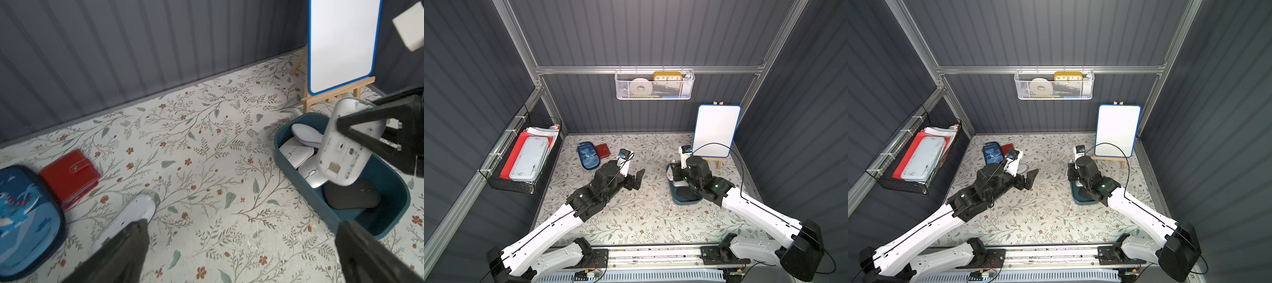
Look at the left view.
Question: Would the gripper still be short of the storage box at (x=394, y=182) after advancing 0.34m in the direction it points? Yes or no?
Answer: No.

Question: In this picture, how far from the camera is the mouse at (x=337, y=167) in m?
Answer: 0.248m.

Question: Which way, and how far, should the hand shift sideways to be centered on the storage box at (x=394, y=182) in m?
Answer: Right: 0.295m.

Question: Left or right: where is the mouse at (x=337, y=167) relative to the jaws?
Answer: Right.

